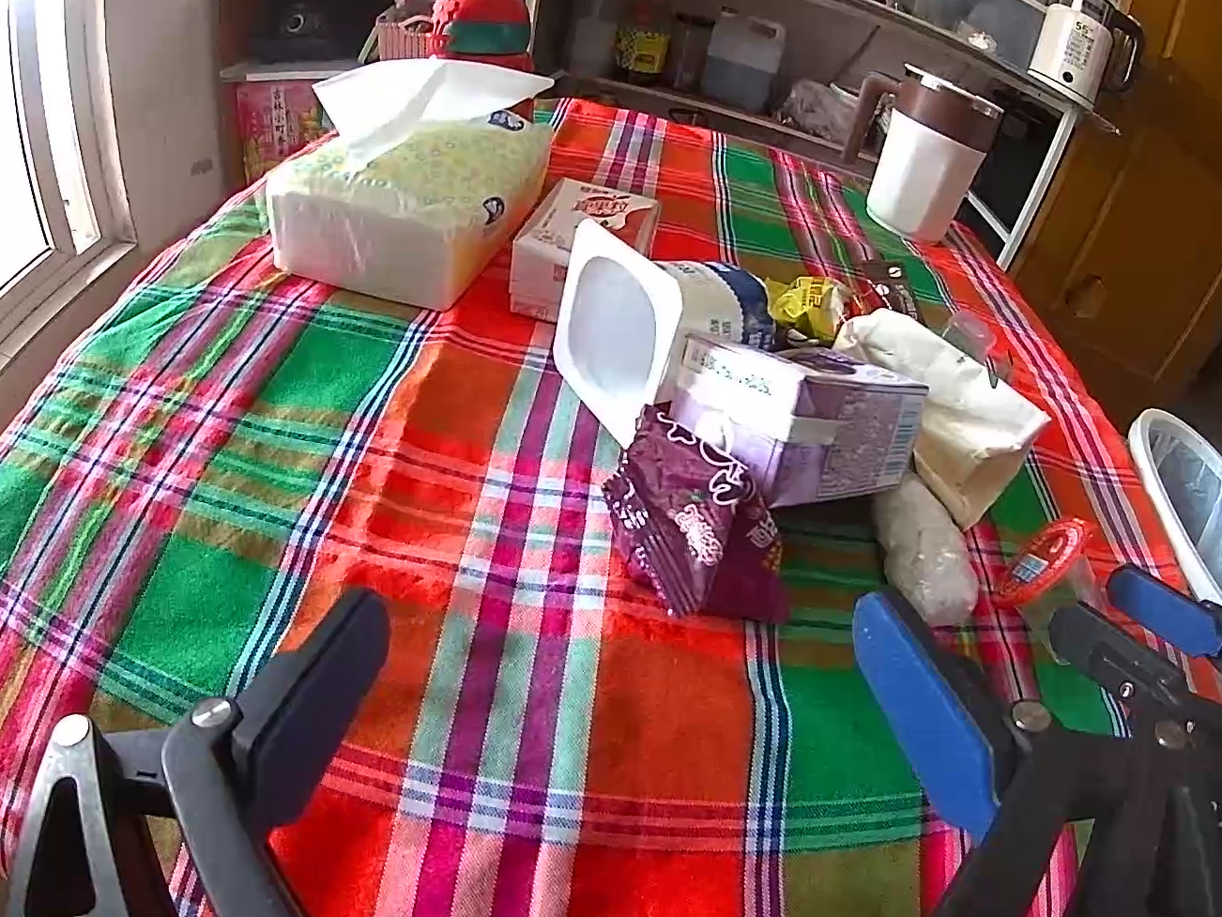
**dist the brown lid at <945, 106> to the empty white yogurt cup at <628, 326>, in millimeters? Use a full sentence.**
Between the brown lid at <945, 106> and the empty white yogurt cup at <628, 326>, the distance is 347 mm.

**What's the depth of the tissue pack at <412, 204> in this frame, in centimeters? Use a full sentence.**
Looking through the camera, the tissue pack at <412, 204> is about 20.4 cm away.

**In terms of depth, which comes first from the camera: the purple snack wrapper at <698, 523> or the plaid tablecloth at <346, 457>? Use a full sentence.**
In this photo, of the purple snack wrapper at <698, 523> and the plaid tablecloth at <346, 457>, the one closer to the camera is the purple snack wrapper.

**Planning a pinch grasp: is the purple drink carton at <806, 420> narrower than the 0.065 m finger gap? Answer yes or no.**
yes

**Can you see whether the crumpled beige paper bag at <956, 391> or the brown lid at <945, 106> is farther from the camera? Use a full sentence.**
Between the crumpled beige paper bag at <956, 391> and the brown lid at <945, 106>, the one lying at greater depth is the brown lid.

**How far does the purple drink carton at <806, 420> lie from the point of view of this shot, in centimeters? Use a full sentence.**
The purple drink carton at <806, 420> is at a depth of 14.3 cm.

